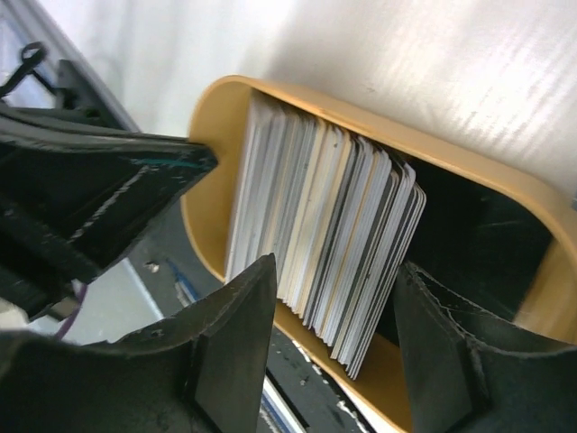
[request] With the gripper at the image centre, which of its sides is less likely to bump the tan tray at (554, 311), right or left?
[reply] left
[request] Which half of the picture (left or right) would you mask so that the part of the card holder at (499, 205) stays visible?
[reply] left
